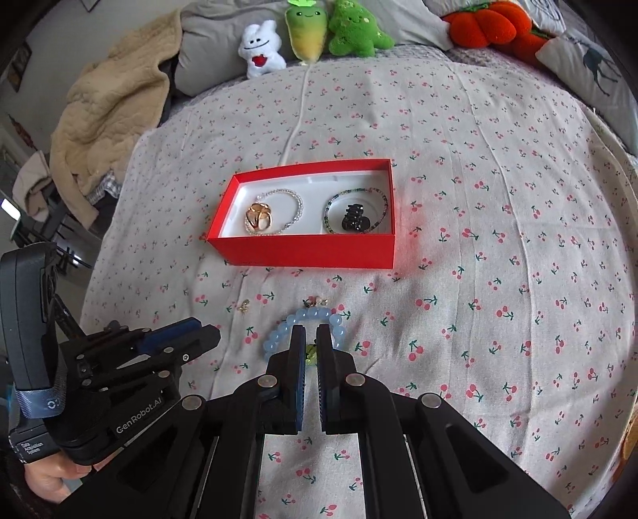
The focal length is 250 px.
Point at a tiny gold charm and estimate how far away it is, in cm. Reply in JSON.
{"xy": [258, 211], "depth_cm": 24.0}
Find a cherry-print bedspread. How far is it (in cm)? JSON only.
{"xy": [503, 309], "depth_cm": 16.9}
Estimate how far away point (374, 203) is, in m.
0.219
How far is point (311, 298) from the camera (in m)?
0.237
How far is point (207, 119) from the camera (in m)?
0.448
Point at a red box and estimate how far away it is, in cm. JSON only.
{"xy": [329, 251], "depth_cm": 21.5}
